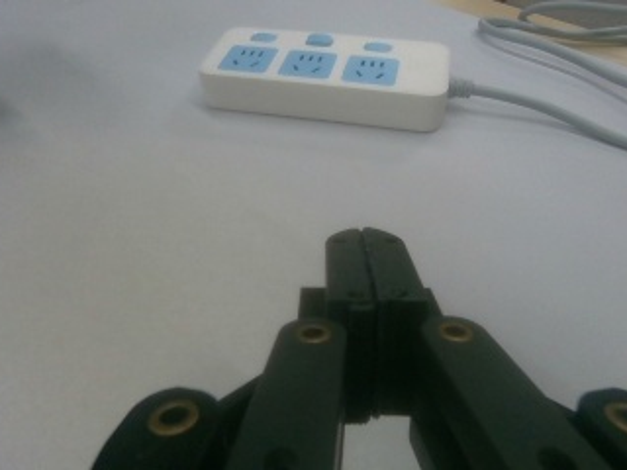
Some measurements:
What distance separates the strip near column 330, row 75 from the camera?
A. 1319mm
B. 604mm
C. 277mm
C. 277mm
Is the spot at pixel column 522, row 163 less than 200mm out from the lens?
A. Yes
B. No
B. No
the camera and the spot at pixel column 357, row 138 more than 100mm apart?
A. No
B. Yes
B. Yes
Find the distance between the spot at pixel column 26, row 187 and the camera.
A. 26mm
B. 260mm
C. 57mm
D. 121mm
B. 260mm
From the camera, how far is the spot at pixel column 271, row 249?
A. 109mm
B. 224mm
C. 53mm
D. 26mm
B. 224mm
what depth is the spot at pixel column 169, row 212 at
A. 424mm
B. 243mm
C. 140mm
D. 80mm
B. 243mm
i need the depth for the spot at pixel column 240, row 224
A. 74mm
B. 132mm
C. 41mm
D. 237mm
D. 237mm
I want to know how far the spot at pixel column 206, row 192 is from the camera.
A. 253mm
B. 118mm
A. 253mm
